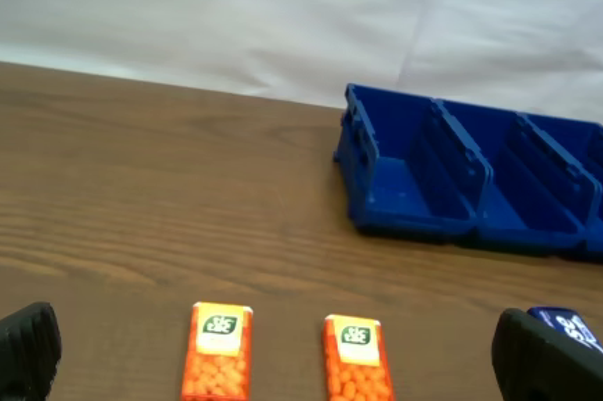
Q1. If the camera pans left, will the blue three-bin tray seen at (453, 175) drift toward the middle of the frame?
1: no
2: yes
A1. 1

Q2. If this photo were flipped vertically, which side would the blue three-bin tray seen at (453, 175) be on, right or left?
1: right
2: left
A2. 1

